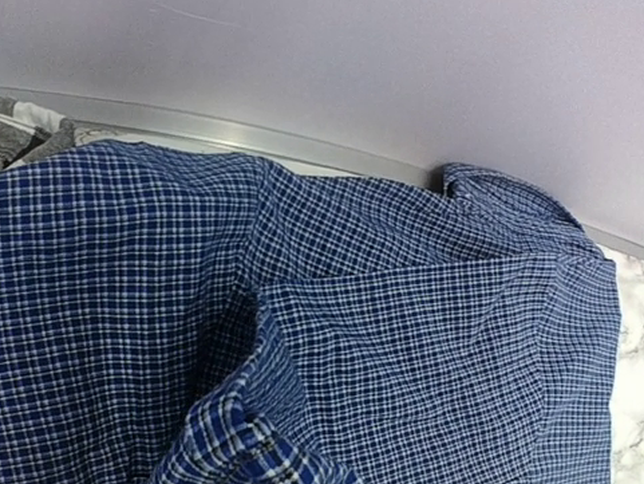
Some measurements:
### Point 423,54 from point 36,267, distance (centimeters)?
About 24.5 centimeters.

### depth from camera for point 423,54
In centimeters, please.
Around 26.5 centimeters.

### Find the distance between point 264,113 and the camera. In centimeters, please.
I'd estimate 32.4 centimeters.

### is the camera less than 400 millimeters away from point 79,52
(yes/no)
Yes

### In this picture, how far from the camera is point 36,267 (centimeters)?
Depth: 15.9 centimeters.

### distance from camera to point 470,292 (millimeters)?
Close to 308 millimeters.

